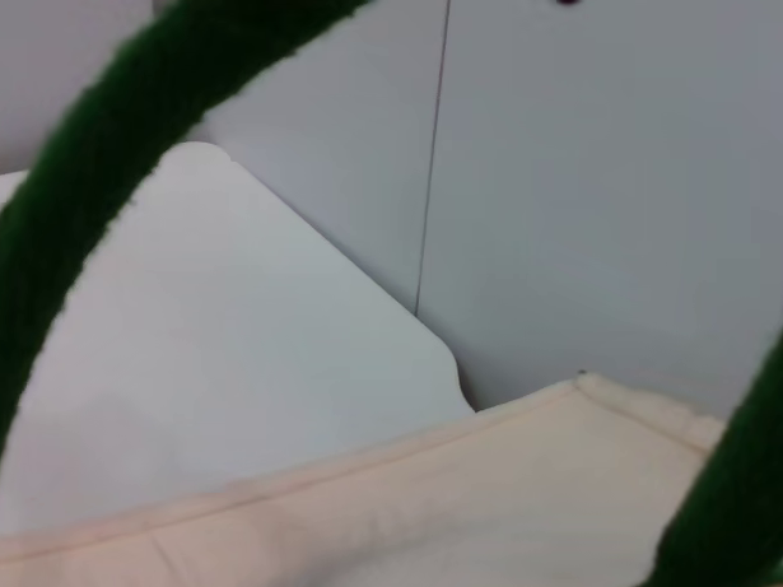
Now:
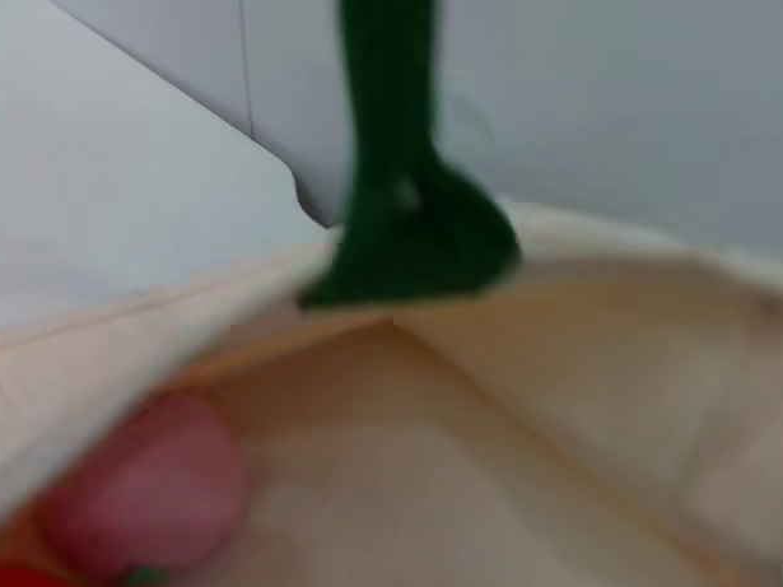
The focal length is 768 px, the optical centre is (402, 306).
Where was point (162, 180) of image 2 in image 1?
[331, 351]
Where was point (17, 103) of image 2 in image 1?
[206, 260]
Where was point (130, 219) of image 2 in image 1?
[301, 390]
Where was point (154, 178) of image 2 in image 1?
[325, 349]
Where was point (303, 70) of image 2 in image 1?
[483, 272]
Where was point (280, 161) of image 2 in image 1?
[442, 342]
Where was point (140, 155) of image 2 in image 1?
[313, 324]
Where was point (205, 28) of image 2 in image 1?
[389, 216]
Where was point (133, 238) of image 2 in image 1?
[303, 411]
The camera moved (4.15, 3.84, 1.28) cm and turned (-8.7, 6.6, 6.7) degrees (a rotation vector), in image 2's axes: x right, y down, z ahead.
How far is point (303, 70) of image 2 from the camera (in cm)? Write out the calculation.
In image 1: (483, 272)
Lens distortion: small
With the camera's turn undone = (483, 272) rotated by (8.7, -6.6, -6.7) degrees = (383, 150)
Disparity in x = 383 - 303 = 80 px
Pixels from centre = 383 - 402 = -19 px
Depth = (focal length * move right - pixels from centre * move ahead) / disparity = (768 * 4.15 - (-19) * 1.28) / 80 = (3187.2 - (-24.32)) / 80 = 3211.52 / 80 = 40.1 cm
